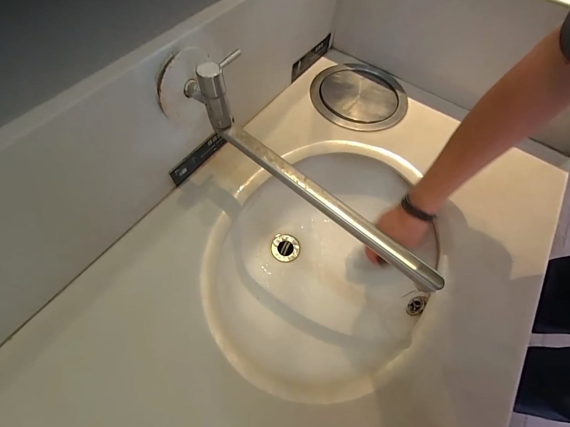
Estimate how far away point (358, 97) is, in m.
0.571
